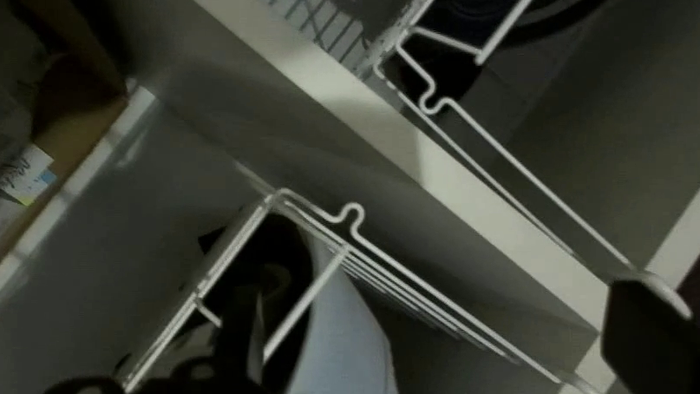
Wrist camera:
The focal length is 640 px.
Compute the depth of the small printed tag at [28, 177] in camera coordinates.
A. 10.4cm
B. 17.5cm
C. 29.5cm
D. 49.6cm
D. 49.6cm
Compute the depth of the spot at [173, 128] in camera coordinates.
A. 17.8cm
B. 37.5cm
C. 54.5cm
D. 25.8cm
C. 54.5cm
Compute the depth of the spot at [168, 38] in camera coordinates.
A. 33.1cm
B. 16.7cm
A. 33.1cm
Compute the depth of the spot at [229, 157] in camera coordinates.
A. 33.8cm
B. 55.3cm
B. 55.3cm
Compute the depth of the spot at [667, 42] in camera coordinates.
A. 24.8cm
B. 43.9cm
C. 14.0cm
B. 43.9cm
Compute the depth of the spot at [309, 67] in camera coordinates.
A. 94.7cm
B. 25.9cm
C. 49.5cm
B. 25.9cm
